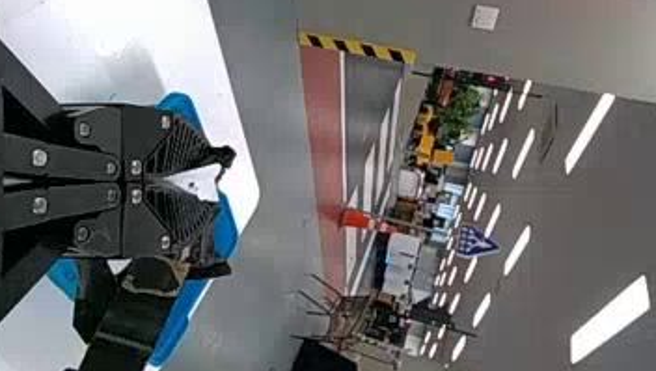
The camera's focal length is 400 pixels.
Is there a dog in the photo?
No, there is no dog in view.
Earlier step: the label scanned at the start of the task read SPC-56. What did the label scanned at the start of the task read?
SPC-56
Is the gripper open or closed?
Nearly or fully closed
Give me the depth of pixel <420, 150>.
988 cm.
Would you say pixel <362, 181> lies more than 350 cm from where the camera is?
Yes.
Give me the range from the camera to pixel <636, 342>.
274 cm.
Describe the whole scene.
The view is turned on its side and shows a large indoor space with rows of bright ceiling lights. A black gripper is at the left in front of something blue and a white surface. Farther back are a floor with red and white markings, an orange cone, a blue sign and some greenery.
How far from the camera would you say the leafy green plant at <459, 112> is?
996 cm.
